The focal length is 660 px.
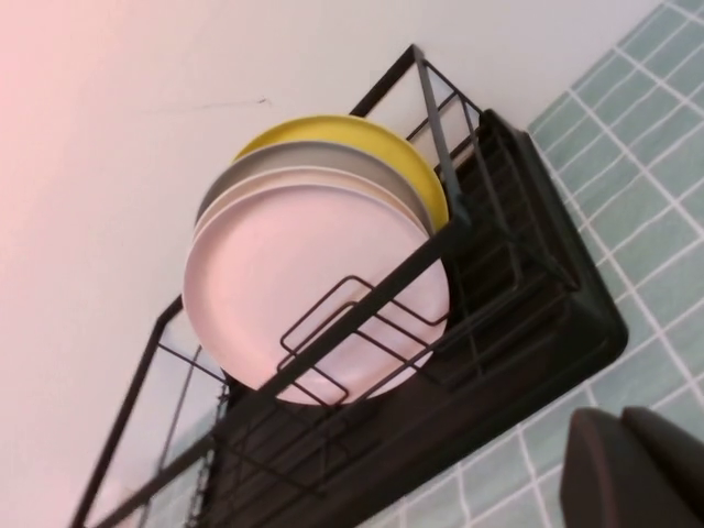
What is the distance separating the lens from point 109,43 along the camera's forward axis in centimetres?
55.2

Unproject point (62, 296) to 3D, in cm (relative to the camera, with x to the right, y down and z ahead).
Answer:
(-29.2, 2.6, 69.7)

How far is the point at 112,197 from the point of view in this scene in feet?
2.070

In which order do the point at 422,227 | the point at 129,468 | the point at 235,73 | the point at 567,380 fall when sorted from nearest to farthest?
the point at 567,380, the point at 422,227, the point at 235,73, the point at 129,468

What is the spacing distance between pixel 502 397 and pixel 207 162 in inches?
14.07

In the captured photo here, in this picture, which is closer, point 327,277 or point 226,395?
point 327,277

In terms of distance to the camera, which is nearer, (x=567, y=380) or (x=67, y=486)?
(x=567, y=380)

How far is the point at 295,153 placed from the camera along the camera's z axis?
1.456ft

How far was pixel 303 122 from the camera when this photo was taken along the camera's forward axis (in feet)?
1.556

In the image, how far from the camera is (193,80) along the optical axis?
56.8 centimetres

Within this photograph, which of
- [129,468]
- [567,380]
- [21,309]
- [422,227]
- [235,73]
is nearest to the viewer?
[567,380]

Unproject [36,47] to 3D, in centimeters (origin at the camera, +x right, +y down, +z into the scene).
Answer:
(-25.3, -18.6, 55.4)

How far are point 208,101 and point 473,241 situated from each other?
266 mm

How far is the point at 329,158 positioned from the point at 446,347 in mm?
145

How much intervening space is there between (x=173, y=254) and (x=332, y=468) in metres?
0.301

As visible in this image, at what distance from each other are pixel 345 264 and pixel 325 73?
0.192 metres

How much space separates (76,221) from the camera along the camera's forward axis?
2.119 ft

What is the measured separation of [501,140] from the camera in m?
0.510

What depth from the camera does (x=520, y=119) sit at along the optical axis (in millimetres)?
545

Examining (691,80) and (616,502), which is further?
(691,80)

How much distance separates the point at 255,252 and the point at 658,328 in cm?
25.9

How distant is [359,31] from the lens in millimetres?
538

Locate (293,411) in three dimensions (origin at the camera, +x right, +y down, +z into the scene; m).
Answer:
(-0.040, 0.112, 0.530)
